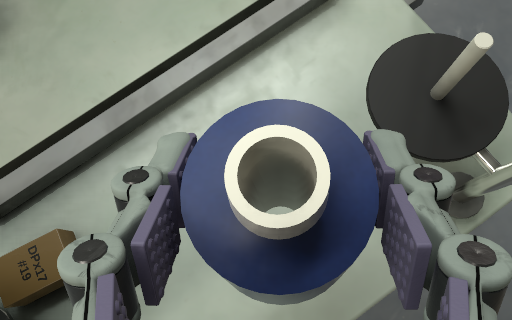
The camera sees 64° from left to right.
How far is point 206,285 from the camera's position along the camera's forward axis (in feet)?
1.139

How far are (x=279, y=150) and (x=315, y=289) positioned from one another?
0.129 feet

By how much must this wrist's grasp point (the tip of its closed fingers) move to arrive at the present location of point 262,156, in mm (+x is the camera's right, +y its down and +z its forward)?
(-6, -8, -29)

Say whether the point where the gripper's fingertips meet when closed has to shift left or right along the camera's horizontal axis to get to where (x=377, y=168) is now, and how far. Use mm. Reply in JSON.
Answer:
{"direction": "right", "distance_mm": 30}

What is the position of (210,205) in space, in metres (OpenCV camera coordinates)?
(-0.012, 0.012, 0.110)

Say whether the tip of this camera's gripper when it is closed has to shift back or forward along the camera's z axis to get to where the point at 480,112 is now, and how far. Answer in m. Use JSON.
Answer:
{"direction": "forward", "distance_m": 0.143}

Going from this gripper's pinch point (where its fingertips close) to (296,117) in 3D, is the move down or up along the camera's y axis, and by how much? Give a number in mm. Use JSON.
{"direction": "up", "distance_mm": 19}

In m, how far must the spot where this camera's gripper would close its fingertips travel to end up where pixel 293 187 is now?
0.016

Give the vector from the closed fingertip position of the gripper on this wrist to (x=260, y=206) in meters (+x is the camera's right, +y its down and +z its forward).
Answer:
(-0.006, 0.014, 0.047)

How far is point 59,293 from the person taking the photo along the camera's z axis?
0.353 meters

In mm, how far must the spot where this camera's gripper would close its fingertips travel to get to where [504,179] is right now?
199

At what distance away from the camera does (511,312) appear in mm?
1032

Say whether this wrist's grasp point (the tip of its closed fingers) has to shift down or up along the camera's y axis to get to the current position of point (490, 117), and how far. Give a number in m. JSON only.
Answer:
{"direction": "up", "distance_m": 0.036}

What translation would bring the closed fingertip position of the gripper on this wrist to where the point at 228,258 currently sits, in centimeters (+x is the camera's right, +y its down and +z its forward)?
(-1.5, 1.8, -3.2)

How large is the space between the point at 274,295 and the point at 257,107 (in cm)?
5.2

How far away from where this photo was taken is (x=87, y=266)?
9.1cm

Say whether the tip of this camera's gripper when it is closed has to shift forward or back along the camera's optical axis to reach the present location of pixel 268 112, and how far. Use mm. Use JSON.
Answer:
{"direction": "back", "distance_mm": 22}

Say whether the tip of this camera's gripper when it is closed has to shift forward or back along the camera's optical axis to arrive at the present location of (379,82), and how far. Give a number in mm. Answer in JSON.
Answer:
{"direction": "forward", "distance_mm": 153}

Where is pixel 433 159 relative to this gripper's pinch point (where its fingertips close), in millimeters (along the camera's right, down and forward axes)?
(111, -8, 137)

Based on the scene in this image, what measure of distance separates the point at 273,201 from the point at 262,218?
109 millimetres
